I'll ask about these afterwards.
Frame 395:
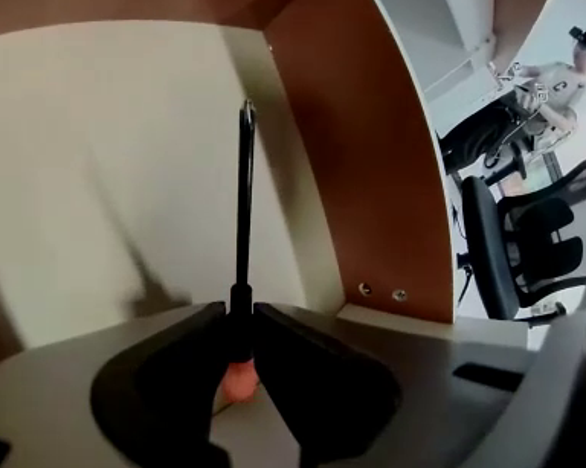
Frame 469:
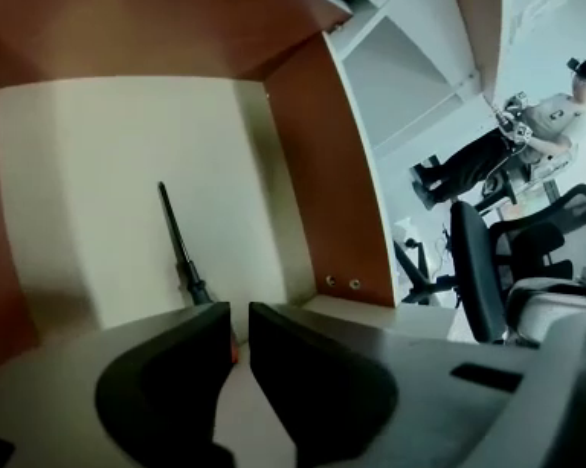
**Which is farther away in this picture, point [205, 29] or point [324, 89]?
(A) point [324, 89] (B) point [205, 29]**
(A)

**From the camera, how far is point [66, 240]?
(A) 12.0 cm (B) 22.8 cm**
(A)

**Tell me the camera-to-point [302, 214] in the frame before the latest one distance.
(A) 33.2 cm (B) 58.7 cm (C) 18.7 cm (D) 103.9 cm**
(C)

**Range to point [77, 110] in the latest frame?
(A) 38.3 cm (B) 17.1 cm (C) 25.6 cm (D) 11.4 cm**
(D)

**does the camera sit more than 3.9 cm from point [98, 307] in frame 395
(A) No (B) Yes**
(B)

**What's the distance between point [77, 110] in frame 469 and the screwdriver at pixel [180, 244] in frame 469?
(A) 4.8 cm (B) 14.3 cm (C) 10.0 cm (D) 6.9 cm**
(B)

